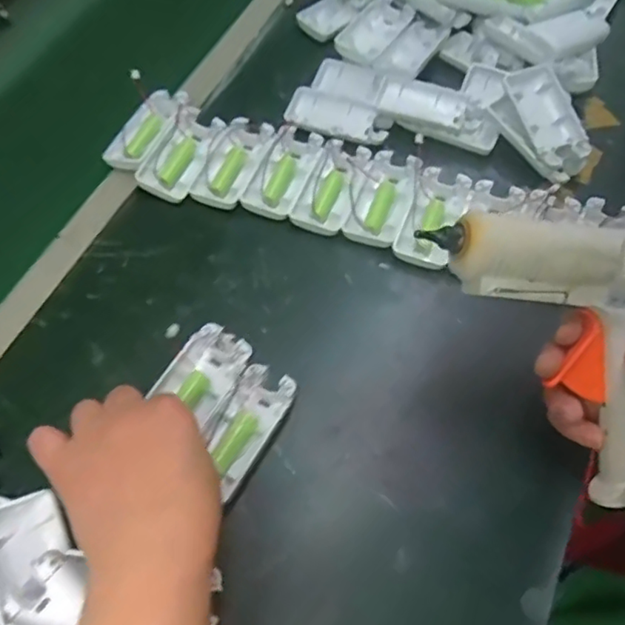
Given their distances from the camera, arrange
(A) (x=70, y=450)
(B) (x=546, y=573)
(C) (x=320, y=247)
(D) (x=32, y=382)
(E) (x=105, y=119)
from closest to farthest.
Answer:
1. (A) (x=70, y=450)
2. (B) (x=546, y=573)
3. (D) (x=32, y=382)
4. (C) (x=320, y=247)
5. (E) (x=105, y=119)

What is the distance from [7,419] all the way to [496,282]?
13.33 inches

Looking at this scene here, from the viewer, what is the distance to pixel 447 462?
410 mm

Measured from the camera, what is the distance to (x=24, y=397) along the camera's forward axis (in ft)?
1.385

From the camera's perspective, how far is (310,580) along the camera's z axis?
372 mm

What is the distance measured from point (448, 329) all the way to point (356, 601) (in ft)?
0.672

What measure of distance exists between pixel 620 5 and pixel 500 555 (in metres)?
0.607

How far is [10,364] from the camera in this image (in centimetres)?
43.6

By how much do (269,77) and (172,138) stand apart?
0.126 metres

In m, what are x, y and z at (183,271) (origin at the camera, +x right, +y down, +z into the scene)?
(-0.105, -0.033, 0.479)

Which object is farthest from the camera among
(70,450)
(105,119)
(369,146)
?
(105,119)

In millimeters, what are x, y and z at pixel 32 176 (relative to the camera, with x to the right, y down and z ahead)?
(-287, -139, 606)

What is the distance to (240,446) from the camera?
0.397m

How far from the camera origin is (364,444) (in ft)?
1.365

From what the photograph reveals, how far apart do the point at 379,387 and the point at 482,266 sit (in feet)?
0.463

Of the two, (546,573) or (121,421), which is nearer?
(121,421)

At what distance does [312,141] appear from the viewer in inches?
21.02

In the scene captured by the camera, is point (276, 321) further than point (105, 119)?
No

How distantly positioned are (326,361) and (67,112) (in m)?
0.395

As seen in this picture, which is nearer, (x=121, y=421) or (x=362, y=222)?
(x=121, y=421)

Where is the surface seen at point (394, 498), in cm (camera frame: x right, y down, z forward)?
(5.5, 12.4, 39.5)

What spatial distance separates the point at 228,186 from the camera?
50.8cm

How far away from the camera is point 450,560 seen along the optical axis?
37.5 cm
